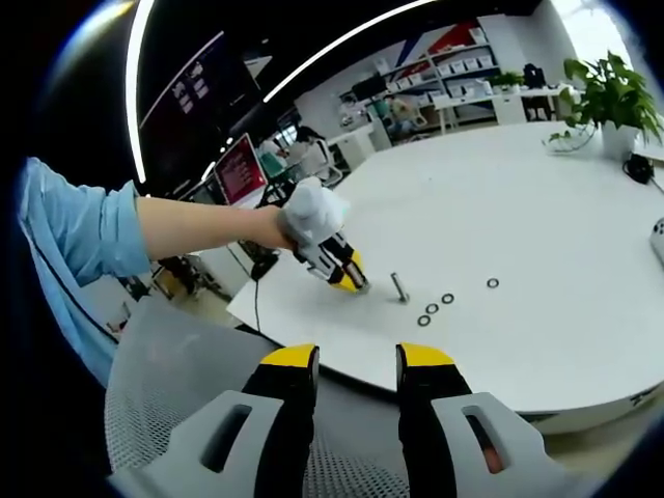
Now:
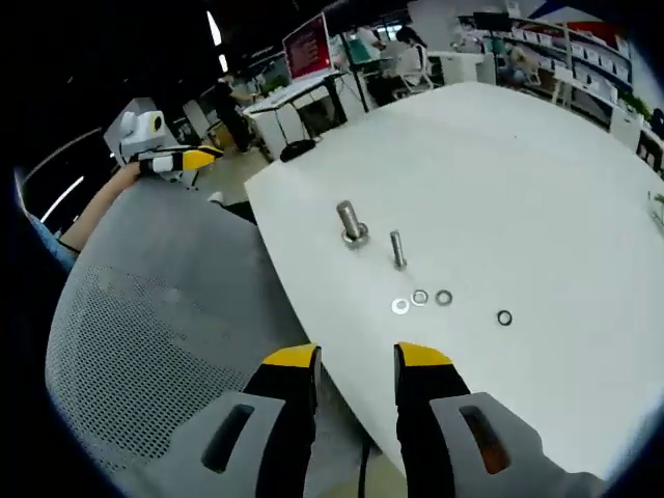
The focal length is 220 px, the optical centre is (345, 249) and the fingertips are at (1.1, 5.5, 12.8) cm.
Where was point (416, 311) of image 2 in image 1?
[436, 317]
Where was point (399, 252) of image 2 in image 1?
[402, 288]
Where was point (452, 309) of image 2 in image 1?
[457, 303]
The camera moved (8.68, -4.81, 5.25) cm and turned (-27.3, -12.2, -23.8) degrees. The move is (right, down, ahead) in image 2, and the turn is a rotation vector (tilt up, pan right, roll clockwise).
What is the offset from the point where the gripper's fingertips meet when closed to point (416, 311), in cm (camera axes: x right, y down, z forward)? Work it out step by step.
Same point in image 1: (436, 317)
Lens distortion: too large to triangulate
Estimated depth ≈ 23.0 cm
Right of the camera ≈ 7.9 cm
Down from the camera ≈ 6.9 cm
From the fingertips = (right, down, depth) − fingertips = (7.9, 6.9, 23.0) − (1.1, 5.5, 12.8) = (6.8, 1.4, 10.2) cm
Would the fingertips close on that exact spot? no
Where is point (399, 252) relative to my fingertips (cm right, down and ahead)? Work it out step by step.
Same point in image 1: (402, 288)
Lens distortion: small
Without the rotation = (402, 288) rotated by (27.3, 12.2, 23.8) degrees = (455, 215)
Shift in x = 455 − 399 = 56 px
Pixels from centre = 455 − 345 = 110 px
Depth = (focal length × move right − pixels from centre × move ahead) / shift = (220 × 8.68 − 110 × 5.25) / 56 = (1909.6 − 577.5) / 56 = 1332.1 / 56 = 23.8 cm
Right of the camera ≈ 6.0 cm
Down from the camera ≈ 0.4 cm
From the fingertips = (right, down, depth) − fingertips = (6.0, 0.4, 23.8) − (1.1, 5.5, 12.8) = (4.9, -5.1, 11.0) cm
Would the fingertips close on that exact spot? no
